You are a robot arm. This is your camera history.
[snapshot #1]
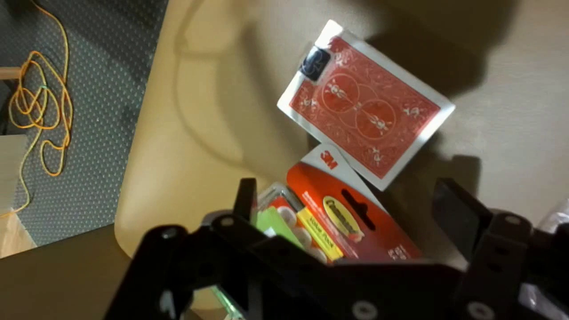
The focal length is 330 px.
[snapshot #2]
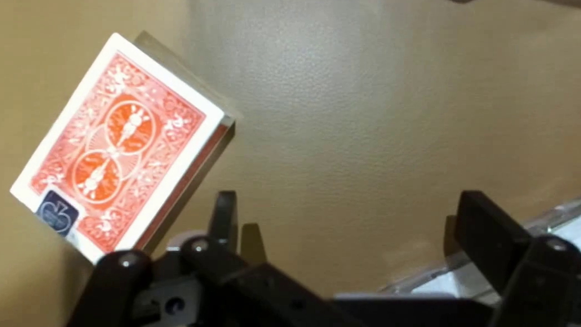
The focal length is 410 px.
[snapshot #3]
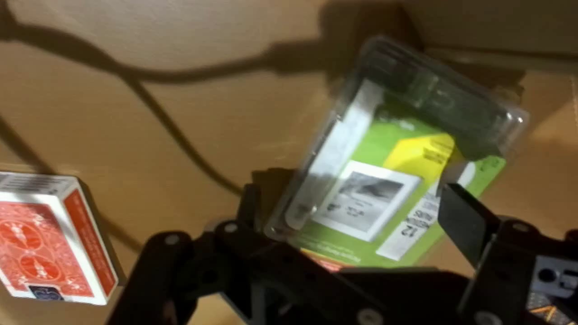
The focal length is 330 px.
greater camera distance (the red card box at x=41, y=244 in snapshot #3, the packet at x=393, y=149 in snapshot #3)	red card box
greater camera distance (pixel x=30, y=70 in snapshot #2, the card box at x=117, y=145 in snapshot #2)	pixel x=30, y=70 in snapshot #2
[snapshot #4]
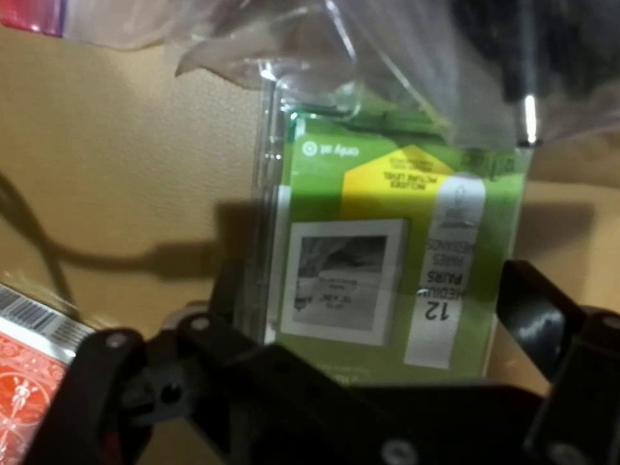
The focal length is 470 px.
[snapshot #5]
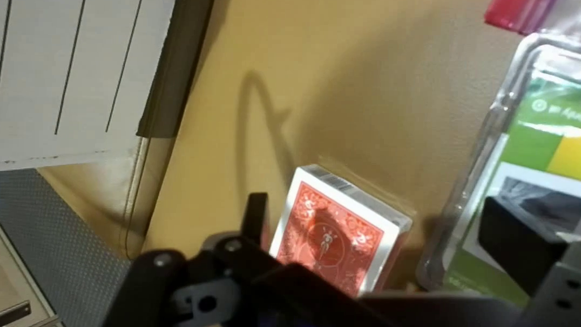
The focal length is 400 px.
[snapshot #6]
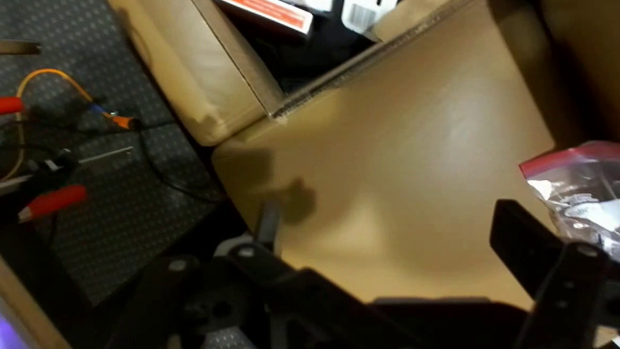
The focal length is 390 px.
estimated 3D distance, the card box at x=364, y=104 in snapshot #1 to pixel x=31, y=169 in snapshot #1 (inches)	67.4
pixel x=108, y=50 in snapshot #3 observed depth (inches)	5.9
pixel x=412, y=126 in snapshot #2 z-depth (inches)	7.5
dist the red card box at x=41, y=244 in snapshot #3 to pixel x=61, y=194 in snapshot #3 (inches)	1.7
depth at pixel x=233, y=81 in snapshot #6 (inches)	21.9
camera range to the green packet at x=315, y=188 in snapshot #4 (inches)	6.0
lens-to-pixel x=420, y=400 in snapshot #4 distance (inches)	3.7
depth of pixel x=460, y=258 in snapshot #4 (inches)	6.2
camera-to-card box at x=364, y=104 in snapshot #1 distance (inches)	8.2
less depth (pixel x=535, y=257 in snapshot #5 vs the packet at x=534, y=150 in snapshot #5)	pixel x=535, y=257 in snapshot #5
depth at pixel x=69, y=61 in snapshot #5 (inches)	11.1
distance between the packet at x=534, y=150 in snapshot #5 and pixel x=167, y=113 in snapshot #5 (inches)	12.5
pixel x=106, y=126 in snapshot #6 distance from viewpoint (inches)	43.4
